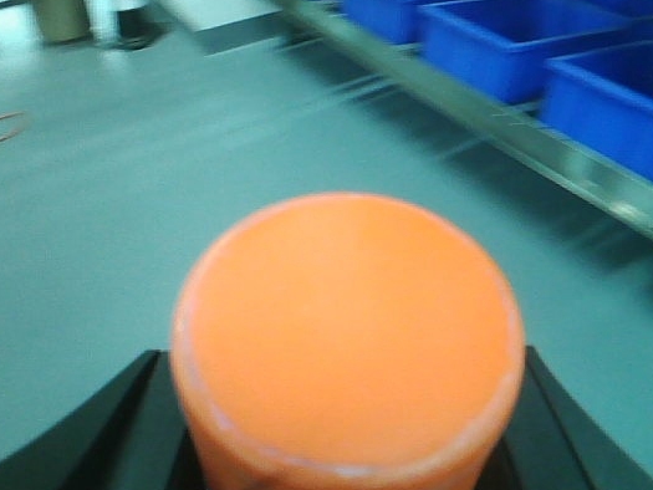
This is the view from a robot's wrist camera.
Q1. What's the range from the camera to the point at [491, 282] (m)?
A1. ~0.100 meters.

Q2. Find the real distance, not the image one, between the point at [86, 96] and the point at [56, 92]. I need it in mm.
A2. ~138 millimeters.

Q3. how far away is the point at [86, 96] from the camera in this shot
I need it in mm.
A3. ~2364 millimeters.

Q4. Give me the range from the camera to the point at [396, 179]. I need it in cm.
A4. ~187.7 centimeters.

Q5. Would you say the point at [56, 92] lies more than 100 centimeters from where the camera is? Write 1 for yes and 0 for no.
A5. 1

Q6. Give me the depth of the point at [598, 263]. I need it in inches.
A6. ~62.4 inches.

